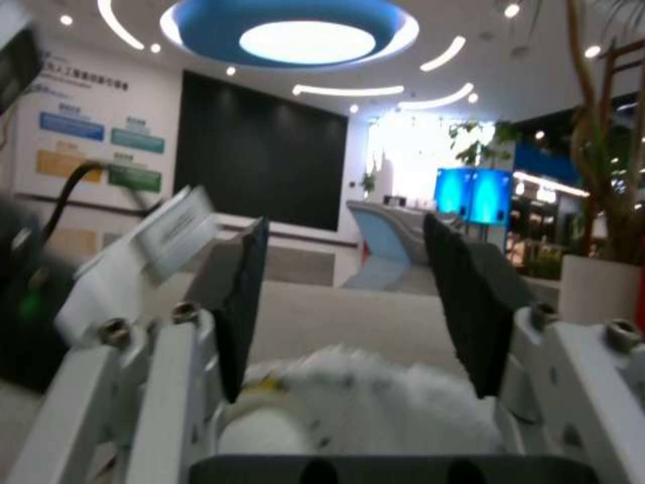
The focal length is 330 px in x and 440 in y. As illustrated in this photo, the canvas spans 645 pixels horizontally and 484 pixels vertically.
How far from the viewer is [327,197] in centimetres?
595.2

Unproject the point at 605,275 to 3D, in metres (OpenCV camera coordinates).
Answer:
(1.186, 0.103, 1.337)

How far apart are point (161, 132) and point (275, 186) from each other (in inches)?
78.54

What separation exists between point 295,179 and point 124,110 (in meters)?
2.925

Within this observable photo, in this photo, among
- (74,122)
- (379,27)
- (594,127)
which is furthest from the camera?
(74,122)

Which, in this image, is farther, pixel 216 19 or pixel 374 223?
pixel 374 223

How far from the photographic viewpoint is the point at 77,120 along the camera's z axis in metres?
5.075

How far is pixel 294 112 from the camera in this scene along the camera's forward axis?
5857 millimetres

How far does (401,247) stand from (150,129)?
4.456 meters

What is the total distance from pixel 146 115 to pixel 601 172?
5.861 metres

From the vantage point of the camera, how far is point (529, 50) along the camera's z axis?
4075mm

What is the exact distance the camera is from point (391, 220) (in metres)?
5.382

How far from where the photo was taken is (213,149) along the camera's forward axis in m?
5.527

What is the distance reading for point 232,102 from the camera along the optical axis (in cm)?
560.9

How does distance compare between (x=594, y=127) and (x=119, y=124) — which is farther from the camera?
(x=119, y=124)

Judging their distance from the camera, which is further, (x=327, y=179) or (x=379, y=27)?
(x=327, y=179)

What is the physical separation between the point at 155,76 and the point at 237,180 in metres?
1.854

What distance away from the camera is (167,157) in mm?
5350

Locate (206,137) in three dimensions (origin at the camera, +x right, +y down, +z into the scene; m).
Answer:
(-1.989, -1.359, 5.507)

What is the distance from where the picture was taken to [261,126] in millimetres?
5679

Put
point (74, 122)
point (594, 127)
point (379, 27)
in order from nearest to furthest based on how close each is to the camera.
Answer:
point (594, 127)
point (379, 27)
point (74, 122)

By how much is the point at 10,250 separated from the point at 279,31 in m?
4.551

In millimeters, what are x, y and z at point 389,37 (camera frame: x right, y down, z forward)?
(825, -1910, 3962)
